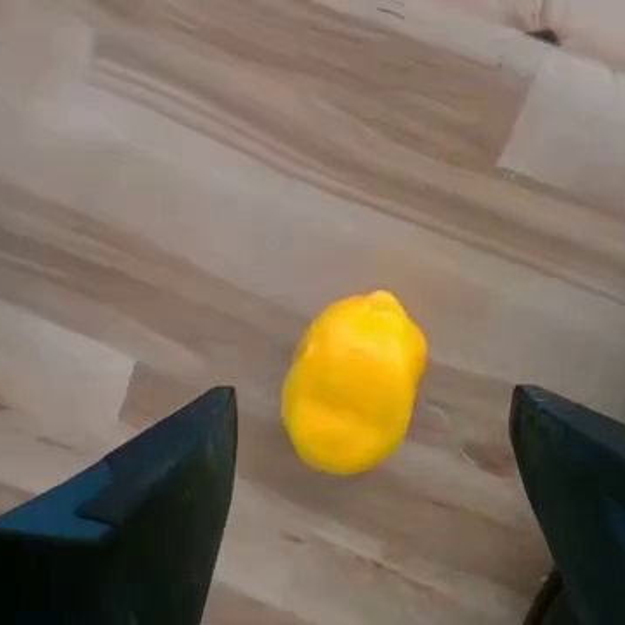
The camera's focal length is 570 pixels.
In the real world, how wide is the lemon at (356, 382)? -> 4.4 cm
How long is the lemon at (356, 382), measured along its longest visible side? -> 6.7 cm
